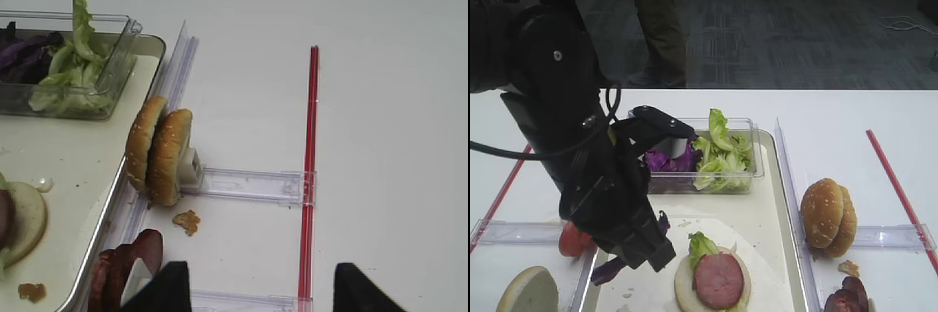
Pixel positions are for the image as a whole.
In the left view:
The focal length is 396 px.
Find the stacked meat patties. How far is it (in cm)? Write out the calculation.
Position in the image: (122, 273)
Opposite edges: (88, 301), (160, 232)
Size in pixels = √((160 − 88)² + (301 − 232)²) = 100 px
Real size ≈ 7.6 cm
Depth = focal length × real size ÷ size in pixels = 396 × 7.6 ÷ 100 = 30.1 cm
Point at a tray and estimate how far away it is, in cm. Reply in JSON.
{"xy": [81, 163], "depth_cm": 40.7}
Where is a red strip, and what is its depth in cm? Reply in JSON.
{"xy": [309, 204], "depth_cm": 37.5}
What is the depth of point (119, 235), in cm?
35.8
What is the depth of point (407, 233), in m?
0.36
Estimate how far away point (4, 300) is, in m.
0.33
